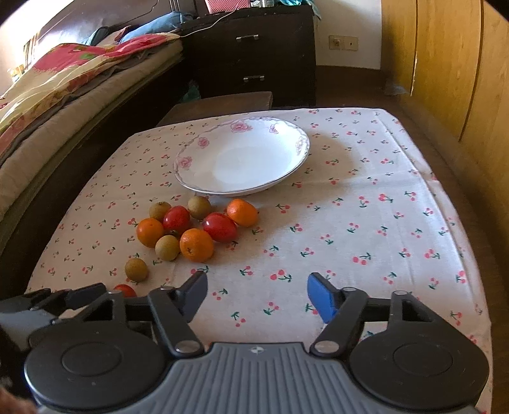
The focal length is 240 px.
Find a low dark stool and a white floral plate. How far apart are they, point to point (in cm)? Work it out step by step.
Low dark stool: at (223, 102), depth ≈ 52.3 cm
White floral plate: at (286, 134), depth ≈ 33.1 cm
Offset across the image ≈ 20.4 cm
Depth offset = 52.3 - 33.1 = 19.2 cm
Distance = sqrt(offset across the image^2 + depth offset^2) = sqrt(20.4^2 + 19.2^2) = 28.0 cm
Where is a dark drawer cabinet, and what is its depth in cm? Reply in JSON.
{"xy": [254, 54], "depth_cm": 80.0}
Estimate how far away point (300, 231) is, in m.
0.242
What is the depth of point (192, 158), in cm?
33.2
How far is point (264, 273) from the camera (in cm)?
21.8
